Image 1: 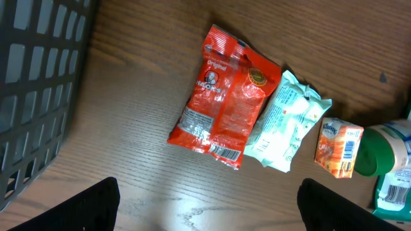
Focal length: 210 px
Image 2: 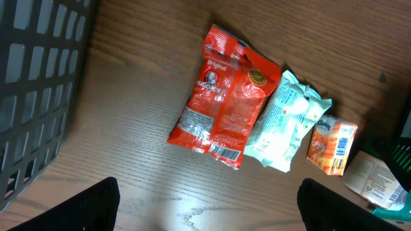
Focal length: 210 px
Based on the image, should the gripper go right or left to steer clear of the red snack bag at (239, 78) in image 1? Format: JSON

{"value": "left"}

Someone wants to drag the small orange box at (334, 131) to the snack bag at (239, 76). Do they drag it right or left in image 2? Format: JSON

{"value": "left"}

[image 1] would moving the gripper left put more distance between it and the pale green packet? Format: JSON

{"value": true}

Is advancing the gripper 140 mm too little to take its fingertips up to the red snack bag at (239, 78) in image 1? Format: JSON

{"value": true}

